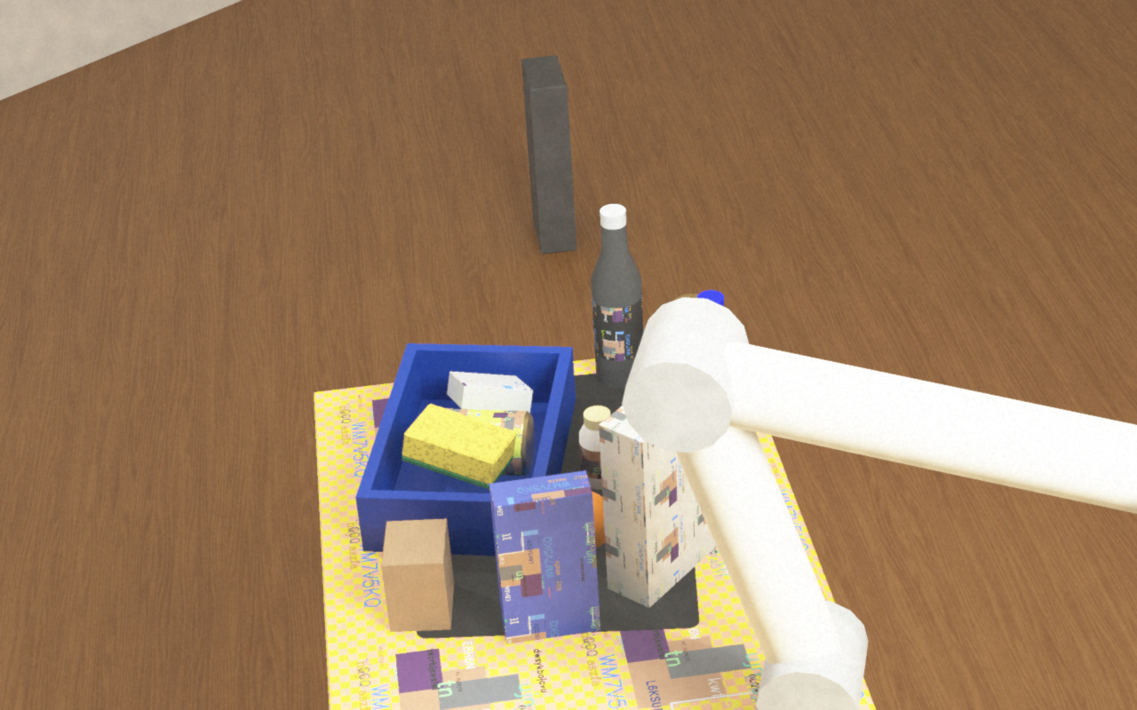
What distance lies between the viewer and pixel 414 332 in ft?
13.766

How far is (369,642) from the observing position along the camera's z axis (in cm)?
202.8

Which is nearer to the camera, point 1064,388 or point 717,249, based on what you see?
point 1064,388

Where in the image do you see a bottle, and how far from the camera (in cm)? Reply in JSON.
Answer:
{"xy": [616, 302], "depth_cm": 231.9}

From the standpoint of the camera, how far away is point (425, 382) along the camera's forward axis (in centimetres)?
237.0

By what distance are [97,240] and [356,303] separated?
718 millimetres

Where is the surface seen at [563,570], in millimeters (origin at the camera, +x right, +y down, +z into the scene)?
(-5, 216, 1972)

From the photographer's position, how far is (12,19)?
520.2cm

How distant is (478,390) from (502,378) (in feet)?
0.225

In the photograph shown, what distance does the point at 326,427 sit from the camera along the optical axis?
7.717ft

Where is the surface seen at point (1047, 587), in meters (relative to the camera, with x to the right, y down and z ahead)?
(0.831, 0.404, 3.406)

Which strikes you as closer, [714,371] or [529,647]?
[714,371]

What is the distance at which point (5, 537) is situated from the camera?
3680mm

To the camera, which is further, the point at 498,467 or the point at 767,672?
the point at 498,467

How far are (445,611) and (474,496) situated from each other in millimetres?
139

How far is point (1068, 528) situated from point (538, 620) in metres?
1.794

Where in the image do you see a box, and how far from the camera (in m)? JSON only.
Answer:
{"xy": [545, 556], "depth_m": 1.959}

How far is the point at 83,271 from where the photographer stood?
4485 mm

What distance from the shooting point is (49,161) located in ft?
16.242
